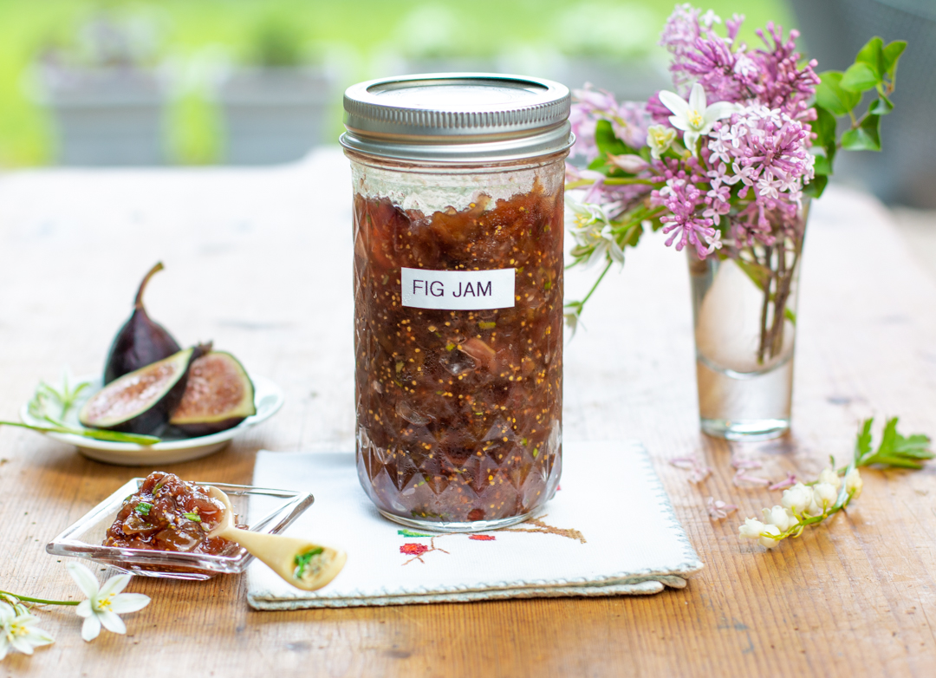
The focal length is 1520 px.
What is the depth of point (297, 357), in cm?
67.7
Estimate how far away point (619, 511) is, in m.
0.513
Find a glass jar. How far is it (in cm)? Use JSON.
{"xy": [458, 295], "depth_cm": 46.7}
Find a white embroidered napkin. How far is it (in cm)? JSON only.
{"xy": [510, 561], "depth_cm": 48.2}
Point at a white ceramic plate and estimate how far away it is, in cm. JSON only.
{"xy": [165, 446], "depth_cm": 55.0}
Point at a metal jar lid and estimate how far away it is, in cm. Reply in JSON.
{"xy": [457, 118], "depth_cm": 44.8}
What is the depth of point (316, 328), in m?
0.716
